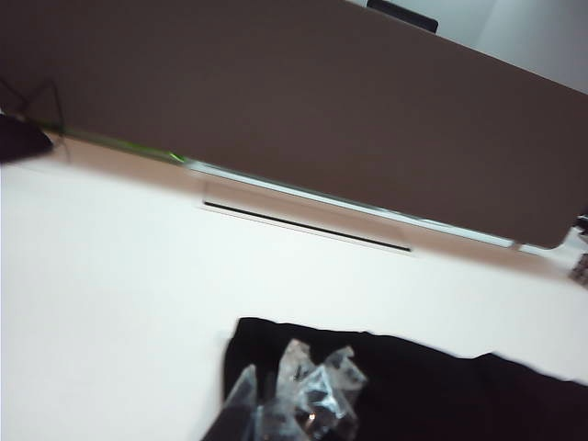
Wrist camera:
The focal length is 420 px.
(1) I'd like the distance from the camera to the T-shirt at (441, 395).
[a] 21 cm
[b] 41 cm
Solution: b
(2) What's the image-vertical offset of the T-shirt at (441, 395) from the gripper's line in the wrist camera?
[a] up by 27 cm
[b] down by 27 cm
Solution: b
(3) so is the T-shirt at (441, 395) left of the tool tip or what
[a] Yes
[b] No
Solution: b
